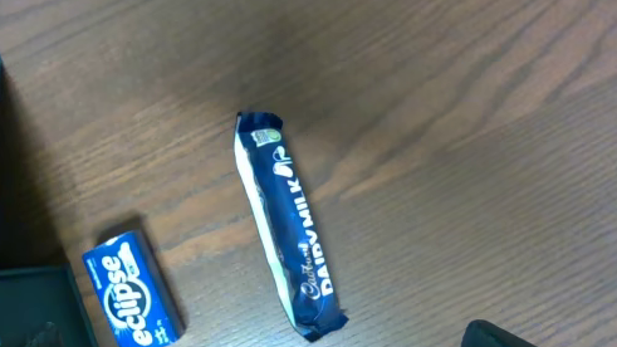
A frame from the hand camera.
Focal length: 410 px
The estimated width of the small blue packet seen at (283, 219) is 1.4 in.
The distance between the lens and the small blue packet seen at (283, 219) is 9.8 in.
